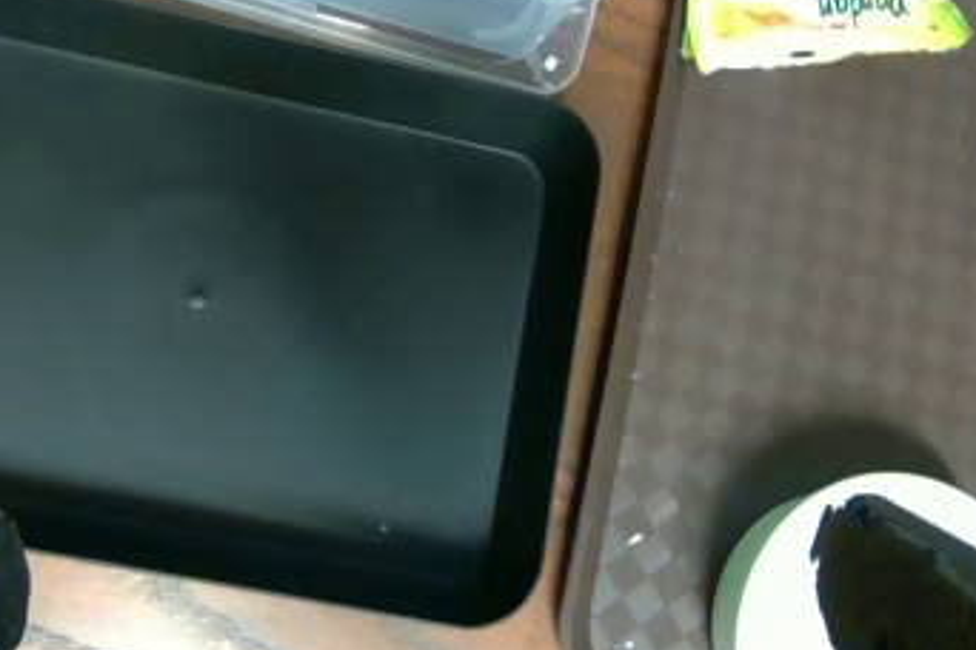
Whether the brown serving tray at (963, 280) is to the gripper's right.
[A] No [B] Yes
[B] Yes
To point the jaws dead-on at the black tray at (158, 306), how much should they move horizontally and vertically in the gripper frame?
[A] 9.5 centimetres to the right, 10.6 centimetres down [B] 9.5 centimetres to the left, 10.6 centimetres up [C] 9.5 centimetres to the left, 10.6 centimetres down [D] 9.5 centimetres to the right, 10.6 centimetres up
[C] 9.5 centimetres to the left, 10.6 centimetres down
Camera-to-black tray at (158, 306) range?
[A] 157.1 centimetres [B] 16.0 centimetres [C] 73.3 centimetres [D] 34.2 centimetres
[D] 34.2 centimetres
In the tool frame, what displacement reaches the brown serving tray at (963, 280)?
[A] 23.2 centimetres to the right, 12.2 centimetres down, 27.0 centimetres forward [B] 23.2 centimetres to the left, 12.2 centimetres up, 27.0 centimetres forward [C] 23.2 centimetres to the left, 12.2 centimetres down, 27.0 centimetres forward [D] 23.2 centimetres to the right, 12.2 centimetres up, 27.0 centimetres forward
[A] 23.2 centimetres to the right, 12.2 centimetres down, 27.0 centimetres forward
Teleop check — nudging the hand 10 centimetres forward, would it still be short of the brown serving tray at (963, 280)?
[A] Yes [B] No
[A] Yes
